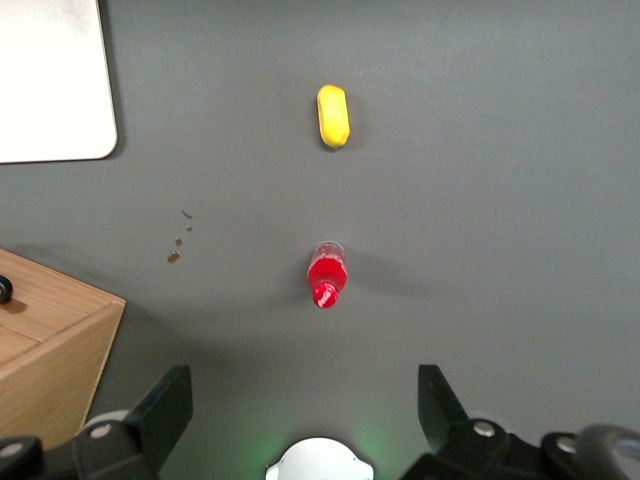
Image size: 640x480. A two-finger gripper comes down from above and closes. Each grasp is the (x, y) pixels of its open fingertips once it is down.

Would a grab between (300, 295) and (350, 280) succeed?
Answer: Yes

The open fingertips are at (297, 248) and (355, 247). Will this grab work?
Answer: No

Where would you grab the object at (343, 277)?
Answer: [[297, 282], [354, 284]]

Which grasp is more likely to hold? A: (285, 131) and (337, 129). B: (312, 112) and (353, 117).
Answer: B

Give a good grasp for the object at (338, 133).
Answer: [[312, 119], [353, 115]]

